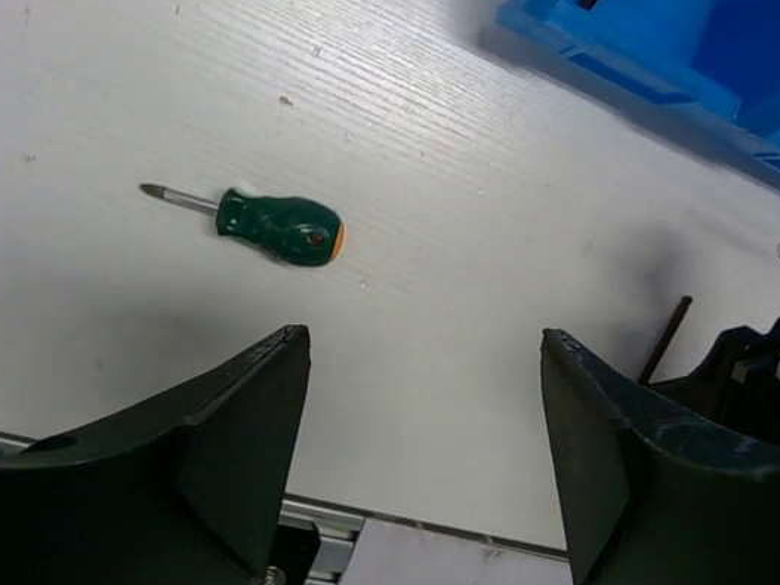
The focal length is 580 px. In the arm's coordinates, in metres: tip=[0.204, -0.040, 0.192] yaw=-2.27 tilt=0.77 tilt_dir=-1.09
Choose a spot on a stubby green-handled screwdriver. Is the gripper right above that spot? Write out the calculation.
Stubby green-handled screwdriver: pixel (298, 231)
Going straight down, the gripper lands at: (329, 256)
Error right in the image ≈ -0.015 m
Error up in the image ≈ 0.013 m
Image right, in the arm's axes = (cos(yaw), sin(yaw)) = (cos(-2.27), sin(-2.27)) = (-0.644, -0.765)
Image up, in the arm's axes = (-sin(yaw), cos(yaw)) = (0.765, -0.644)
Move = error right × image right + error up × image up = -0.015 × (-0.644, -0.765) + 0.013 × (0.765, -0.644) = (0.020, 0.003) m
Target = tip + move = (0.204, -0.040) + (0.020, 0.003) = (0.224, -0.037) m
Distance to move = √(0.020² + 0.003²) = 0.02022 m
Lined up (within 0.02 m)? 0.02022 ≥ 0.02, so no
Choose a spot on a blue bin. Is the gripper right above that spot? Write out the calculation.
Blue bin: pixel (742, 18)
Going straight down, the gripper lands at: (329, 256)
Error right in the image ≈ 0.241 m
Error up in the image ≈ 0.131 m
Image right, in the arm's axes = (cos(yaw), sin(yaw)) = (cos(-2.27), sin(-2.27)) = (-0.644, -0.765)
Image up, in the arm's axes = (-sin(yaw), cos(yaw)) = (0.765, -0.644)
Move = error right × image right + error up × image up = 0.241 × (-0.644, -0.765) + 0.131 × (0.765, -0.644) = (-0.055, -0.269) m
Target = tip + move = (0.204, -0.040) + (-0.055, -0.269) = (0.149, -0.309) m
Distance to move = √((-0.055)² + (-0.269)²) = 0.275 m
Lined up (within 0.02 m)? 0.275 ≥ 0.02, so no
